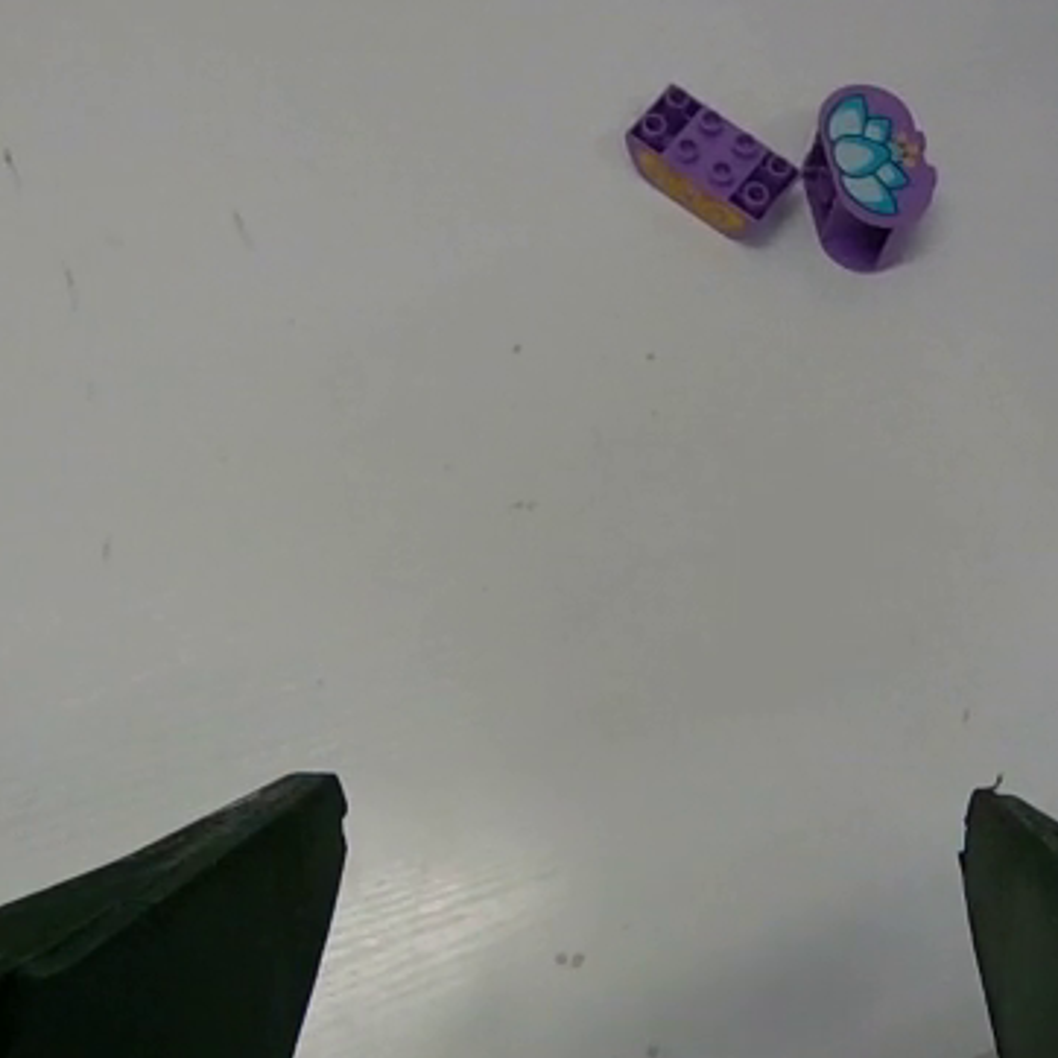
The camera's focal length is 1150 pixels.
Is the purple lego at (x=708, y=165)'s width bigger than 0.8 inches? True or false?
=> true
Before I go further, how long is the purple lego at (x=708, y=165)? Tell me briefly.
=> Probably 2.4 inches.
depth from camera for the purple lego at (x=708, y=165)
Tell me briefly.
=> Roughly 17.2 inches.
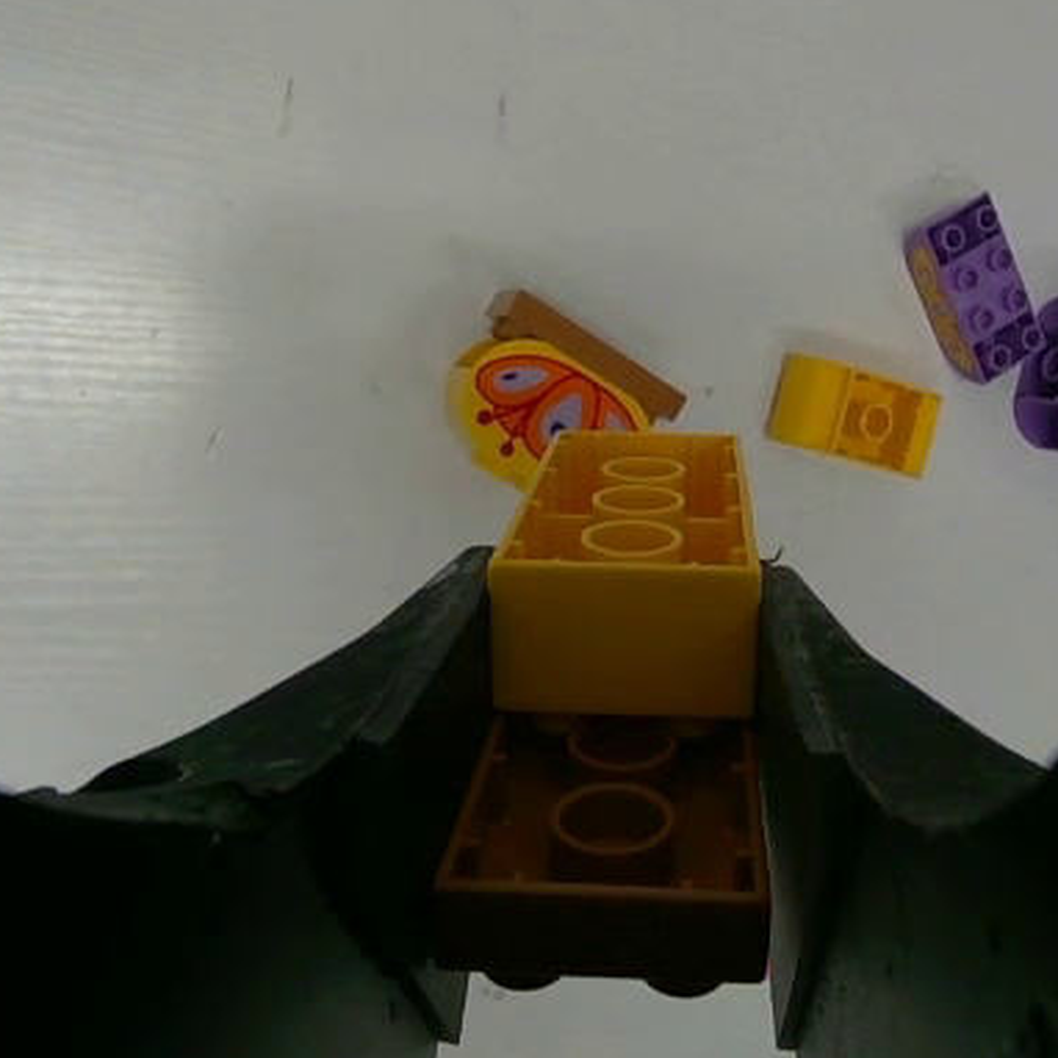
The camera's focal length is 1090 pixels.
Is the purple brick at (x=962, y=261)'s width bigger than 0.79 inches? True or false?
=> true
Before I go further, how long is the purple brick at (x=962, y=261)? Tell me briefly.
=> Probably 2.4 inches.
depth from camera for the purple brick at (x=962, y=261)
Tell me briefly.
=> Roughly 15.3 inches.
